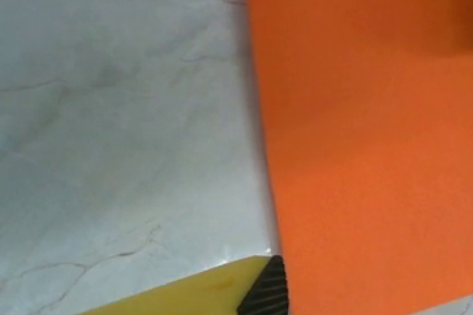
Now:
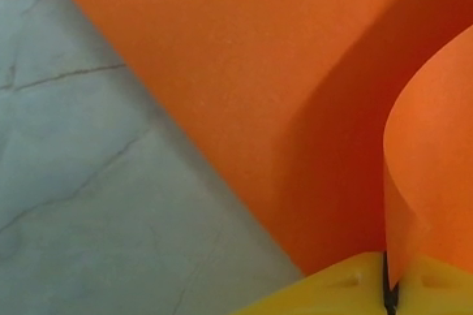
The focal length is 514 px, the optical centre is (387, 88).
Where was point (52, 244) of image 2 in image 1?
[209, 77]
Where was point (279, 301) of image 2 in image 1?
on the gripper
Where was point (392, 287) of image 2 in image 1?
on the gripper
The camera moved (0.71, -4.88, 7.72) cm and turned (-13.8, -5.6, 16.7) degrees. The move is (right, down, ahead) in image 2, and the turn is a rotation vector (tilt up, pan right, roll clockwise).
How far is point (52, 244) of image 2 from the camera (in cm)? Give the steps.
Match in image 1: (209, 77)
Lens distortion: small
With the camera's turn undone = (209, 77) rotated by (13.8, 5.6, -16.7) degrees = (246, -1)
Parallax in y = -1 - 244 = -245 px
Pixels from centre = -1 - 88 = -89 px
Depth = (focal length * move down - pixels from centre * move ahead) / parallax = (514 * (-4.88) - (-89) * 7.72) / (-245) = (-2508.32 - (-687.08)) / (-245) = -1821.24 / (-245) = 7.4 cm
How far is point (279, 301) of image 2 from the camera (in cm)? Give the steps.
Match in image 1: it moves with the camera, so can't triangulate
Estimated depth ~ 7.1 cm
